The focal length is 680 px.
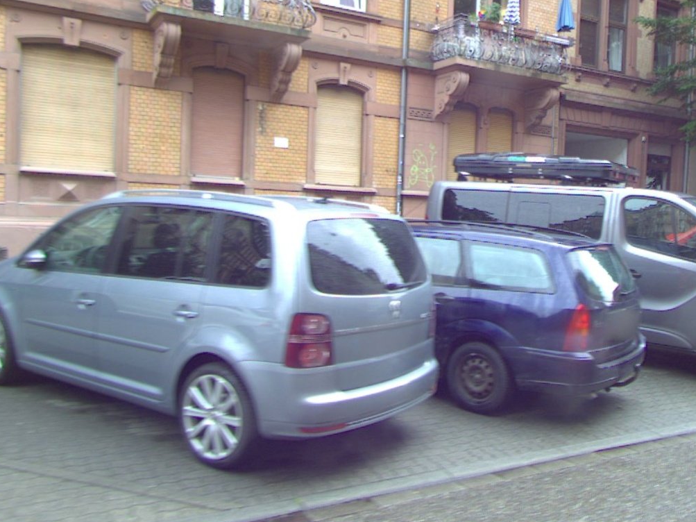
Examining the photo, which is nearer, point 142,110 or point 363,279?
point 363,279

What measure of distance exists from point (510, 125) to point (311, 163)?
556 centimetres

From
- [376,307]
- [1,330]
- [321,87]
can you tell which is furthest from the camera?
[321,87]

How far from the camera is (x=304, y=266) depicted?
157 inches

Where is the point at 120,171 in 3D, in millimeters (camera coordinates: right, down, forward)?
(-4243, -1615, 13112)

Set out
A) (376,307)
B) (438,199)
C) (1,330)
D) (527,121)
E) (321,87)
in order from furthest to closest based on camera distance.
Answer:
(527,121)
(321,87)
(438,199)
(1,330)
(376,307)

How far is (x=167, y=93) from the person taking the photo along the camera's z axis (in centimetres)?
1339

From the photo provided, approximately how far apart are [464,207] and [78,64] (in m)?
8.16

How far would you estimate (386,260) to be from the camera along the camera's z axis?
4.58 meters

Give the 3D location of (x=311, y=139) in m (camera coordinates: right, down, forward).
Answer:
(-0.78, -2.55, 14.85)

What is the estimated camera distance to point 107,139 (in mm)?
13130

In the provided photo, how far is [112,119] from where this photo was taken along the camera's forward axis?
13.1 meters

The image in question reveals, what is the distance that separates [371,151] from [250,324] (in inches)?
463

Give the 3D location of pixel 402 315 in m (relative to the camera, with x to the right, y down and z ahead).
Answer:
(0.37, 0.35, 4.55)

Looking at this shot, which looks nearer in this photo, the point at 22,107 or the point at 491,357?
the point at 491,357

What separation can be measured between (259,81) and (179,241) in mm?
10198

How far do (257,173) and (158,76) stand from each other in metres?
2.63

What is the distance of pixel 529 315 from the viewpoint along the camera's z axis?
5.25m

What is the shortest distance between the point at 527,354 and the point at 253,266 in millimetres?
2397

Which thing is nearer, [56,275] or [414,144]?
[56,275]

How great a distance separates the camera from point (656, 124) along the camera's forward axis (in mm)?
19744

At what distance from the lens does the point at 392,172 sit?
51.7 ft

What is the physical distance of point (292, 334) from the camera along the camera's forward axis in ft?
13.1
